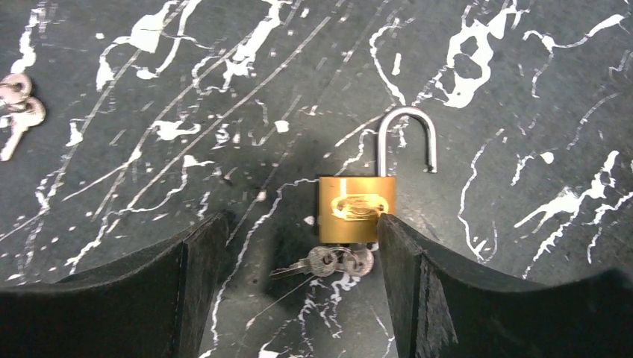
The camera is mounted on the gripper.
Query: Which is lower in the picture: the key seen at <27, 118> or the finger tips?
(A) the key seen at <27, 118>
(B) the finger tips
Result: (B) the finger tips
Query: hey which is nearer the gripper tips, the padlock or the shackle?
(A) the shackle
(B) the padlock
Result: (B) the padlock
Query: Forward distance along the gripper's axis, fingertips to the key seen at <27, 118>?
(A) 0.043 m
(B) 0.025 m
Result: (A) 0.043 m
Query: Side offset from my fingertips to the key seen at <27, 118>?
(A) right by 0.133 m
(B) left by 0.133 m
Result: (B) left by 0.133 m
